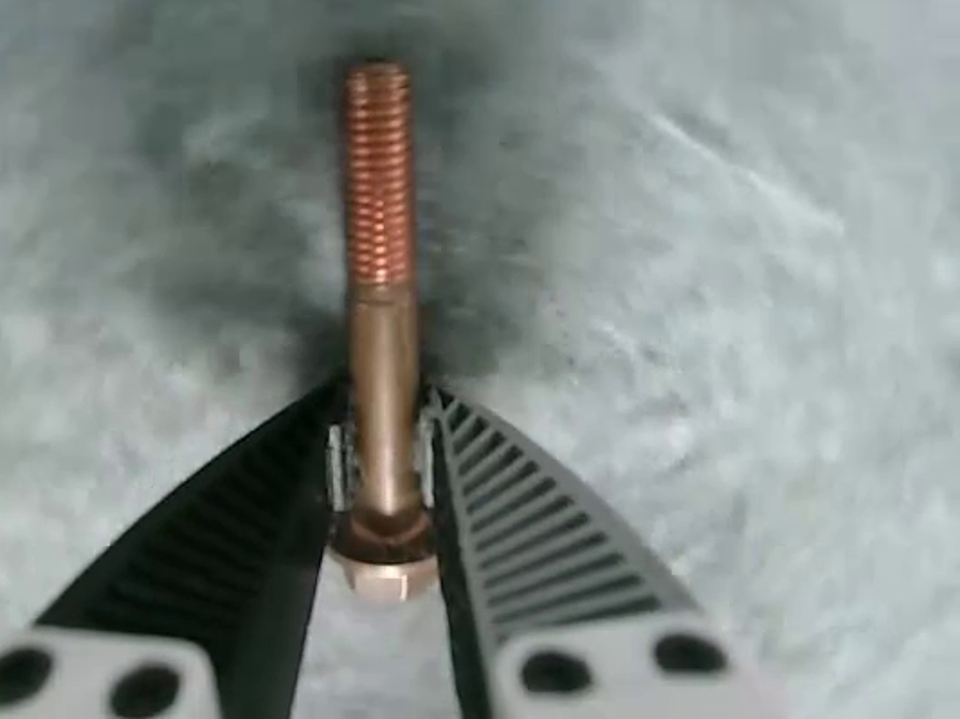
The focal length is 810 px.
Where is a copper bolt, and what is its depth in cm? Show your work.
Location: (380, 543)
Endpoints: (357, 68), (386, 597)
Size in the image = √((386 - 357)² + (597 - 68)²) = 530 px
Real size ≈ 7.4 cm
Depth = focal length · real size / size in the image = 810 · 7.4 / 530 = 11.3 cm
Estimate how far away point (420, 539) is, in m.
0.12
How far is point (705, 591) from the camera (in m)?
0.14
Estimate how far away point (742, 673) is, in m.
0.07
